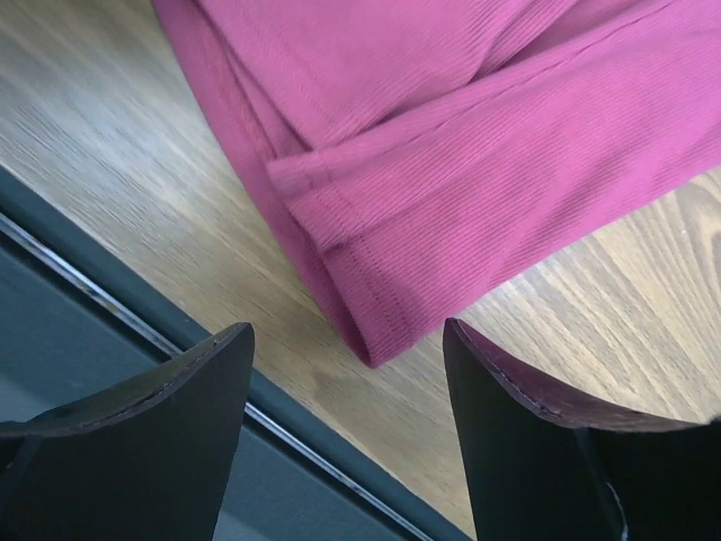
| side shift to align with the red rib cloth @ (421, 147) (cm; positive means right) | +2.8 |
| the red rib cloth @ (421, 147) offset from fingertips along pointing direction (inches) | 2.6 |
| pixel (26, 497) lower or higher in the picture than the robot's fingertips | lower |
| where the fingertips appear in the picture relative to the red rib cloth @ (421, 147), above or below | below |
